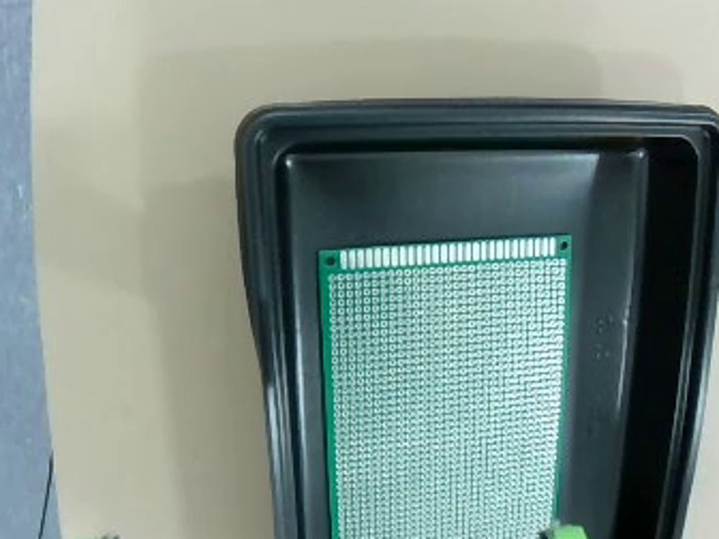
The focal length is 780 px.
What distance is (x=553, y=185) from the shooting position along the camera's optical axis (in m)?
0.230

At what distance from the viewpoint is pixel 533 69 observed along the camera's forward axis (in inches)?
8.84

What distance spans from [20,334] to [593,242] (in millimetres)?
1017

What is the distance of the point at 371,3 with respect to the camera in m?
0.211

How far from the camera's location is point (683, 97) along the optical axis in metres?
0.237

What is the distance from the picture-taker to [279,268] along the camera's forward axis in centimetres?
19.3

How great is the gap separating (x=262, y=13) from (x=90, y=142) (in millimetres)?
59

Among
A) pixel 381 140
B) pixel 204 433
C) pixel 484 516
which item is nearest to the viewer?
pixel 381 140

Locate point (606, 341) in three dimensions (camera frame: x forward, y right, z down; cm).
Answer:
(24.6, 8.2, 2.3)

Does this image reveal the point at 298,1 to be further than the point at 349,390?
No

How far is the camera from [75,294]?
211mm

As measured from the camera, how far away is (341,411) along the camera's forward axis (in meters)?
0.233

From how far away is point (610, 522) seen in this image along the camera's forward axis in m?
0.261

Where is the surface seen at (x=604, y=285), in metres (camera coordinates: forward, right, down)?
(0.242, 0.079, 0.005)

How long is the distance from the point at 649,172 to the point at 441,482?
0.120 metres

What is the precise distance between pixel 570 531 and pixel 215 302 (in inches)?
4.92

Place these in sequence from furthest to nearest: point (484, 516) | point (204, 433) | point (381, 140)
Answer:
point (484, 516), point (204, 433), point (381, 140)

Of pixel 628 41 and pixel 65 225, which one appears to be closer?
pixel 65 225

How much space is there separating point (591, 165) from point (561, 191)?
13 mm

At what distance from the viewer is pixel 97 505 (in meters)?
0.226

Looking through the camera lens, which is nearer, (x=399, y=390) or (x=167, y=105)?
(x=167, y=105)

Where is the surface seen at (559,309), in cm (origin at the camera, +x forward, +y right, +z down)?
(24.0, 6.4, 1.2)

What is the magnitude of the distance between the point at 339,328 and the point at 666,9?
0.485 ft
